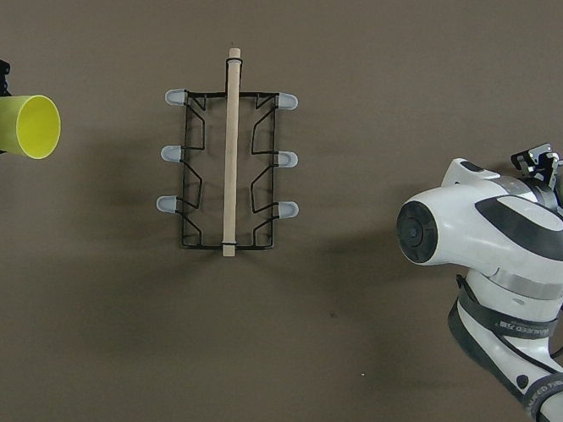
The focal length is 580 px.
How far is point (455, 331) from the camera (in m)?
0.643
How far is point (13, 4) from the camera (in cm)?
88.4
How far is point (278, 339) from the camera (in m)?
0.829
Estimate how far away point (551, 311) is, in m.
0.590
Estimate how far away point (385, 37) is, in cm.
88.2
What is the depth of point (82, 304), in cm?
83.8
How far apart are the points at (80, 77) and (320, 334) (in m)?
0.520
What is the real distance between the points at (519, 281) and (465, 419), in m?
0.340
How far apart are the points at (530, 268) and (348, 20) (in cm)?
46.4
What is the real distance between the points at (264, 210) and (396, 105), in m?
0.256
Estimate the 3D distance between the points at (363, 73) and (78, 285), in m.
0.528
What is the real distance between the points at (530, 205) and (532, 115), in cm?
31.4
